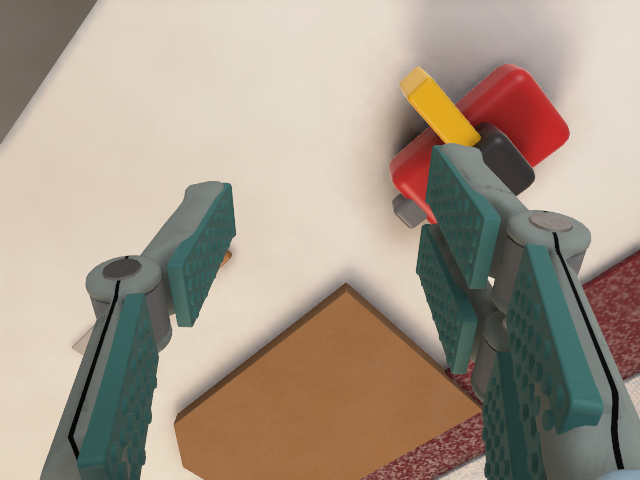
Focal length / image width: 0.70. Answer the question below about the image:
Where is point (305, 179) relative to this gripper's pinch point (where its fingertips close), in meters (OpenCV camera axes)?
(-0.014, -0.046, 0.229)

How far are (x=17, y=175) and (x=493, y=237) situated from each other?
392 millimetres

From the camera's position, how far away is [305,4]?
300 millimetres

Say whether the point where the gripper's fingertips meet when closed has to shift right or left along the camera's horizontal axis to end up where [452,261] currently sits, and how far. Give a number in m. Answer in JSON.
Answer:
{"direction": "right", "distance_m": 0.034}

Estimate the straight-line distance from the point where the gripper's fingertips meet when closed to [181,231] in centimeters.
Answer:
4.1

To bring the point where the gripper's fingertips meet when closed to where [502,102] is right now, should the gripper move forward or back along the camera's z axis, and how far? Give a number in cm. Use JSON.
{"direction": "forward", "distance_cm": 15.5}

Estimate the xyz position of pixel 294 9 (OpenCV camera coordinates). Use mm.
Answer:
(-17, -152, 302)

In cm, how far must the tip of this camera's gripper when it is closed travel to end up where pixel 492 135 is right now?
18.2

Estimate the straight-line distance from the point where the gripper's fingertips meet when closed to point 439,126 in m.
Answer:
0.17

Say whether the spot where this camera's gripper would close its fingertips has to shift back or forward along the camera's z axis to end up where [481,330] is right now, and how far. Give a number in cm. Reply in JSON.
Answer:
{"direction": "back", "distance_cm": 1.8}

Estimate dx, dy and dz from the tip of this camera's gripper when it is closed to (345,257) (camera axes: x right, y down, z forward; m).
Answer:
(0.020, 0.016, 0.262)

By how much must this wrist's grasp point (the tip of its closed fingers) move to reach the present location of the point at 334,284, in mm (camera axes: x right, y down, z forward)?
(11, 41, 276)

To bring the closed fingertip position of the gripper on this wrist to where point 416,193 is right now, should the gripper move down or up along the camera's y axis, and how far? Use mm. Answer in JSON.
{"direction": "up", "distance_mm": 31}

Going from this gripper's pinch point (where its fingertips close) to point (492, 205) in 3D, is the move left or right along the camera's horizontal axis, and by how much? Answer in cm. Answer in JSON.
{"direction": "right", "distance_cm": 3.5}

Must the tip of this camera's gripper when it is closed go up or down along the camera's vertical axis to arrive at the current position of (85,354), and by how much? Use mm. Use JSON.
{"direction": "down", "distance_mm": 22}

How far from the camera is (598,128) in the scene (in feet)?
1.09

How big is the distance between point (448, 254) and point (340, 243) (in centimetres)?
25.9

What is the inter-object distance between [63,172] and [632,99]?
0.43 meters

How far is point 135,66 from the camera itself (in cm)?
32.2

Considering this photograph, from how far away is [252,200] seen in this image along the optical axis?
36.9 cm
